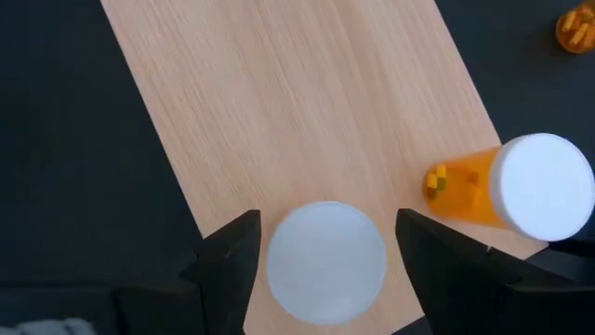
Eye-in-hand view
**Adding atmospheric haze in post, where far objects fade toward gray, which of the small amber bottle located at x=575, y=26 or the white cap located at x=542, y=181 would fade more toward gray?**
The small amber bottle.

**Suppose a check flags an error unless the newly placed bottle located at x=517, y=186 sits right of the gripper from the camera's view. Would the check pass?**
Yes.

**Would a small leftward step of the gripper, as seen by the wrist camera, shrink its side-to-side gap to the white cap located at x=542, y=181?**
No.

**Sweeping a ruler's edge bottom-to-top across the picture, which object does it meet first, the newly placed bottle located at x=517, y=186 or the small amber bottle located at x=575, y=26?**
The newly placed bottle.

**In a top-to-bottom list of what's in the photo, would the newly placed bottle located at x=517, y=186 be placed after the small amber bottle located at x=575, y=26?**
Yes.

